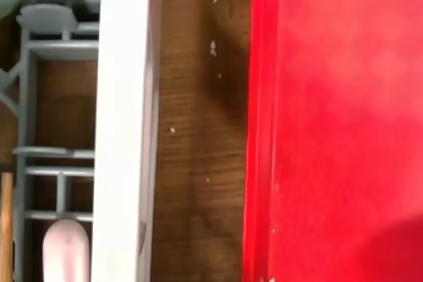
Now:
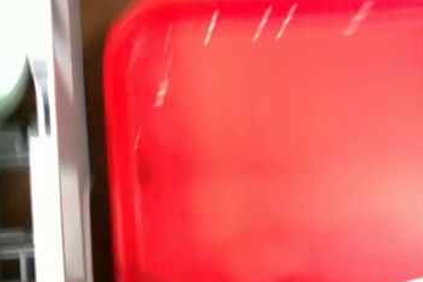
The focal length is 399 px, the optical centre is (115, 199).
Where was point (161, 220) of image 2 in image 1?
[305, 106]
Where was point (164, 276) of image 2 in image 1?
[300, 180]
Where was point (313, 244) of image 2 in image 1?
out of view
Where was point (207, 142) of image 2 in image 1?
[383, 1]
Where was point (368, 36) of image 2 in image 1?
out of view
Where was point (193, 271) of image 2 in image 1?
[339, 177]
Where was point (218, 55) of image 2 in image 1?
out of view
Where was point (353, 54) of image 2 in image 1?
out of view
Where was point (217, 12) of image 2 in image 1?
out of view
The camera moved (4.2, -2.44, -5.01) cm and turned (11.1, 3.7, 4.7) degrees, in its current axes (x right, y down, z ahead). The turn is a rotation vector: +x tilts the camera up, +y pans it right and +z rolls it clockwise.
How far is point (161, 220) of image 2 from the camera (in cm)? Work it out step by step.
Same point in image 1: (305, 106)
Lens distortion: small
With the camera's turn undone = (305, 106) rotated by (-11.1, -3.7, -4.7) degrees = (265, 173)
Parallax in x = 265 − 161 = 104 px
Pixels from centre = 265 − 115 = 150 px
Depth = (focal length × move right − pixels from centre × move ahead) / parallax = (399 × 4.2 − 150 × (-5.01)) / 104 = (1675.8 − (-751.5)) / 104 = 2427.3 / 104 = 23.3 cm
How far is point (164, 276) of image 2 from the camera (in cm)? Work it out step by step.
Same point in image 1: (300, 180)
Lens distortion: small
With the camera's turn undone = (300, 180) rotated by (-11.1, -3.7, -4.7) degrees = (272, 243)
Parallax in x = 272 − 164 = 108 px
Pixels from centre = 272 − 115 = 157 px
Depth = (focal length × move right − pixels from centre × move ahead) / parallax = (399 × 4.2 − 157 × (-5.01)) / 108 = (1675.8 − (-786.57)) / 108 = 2462.37 / 108 = 22.8 cm
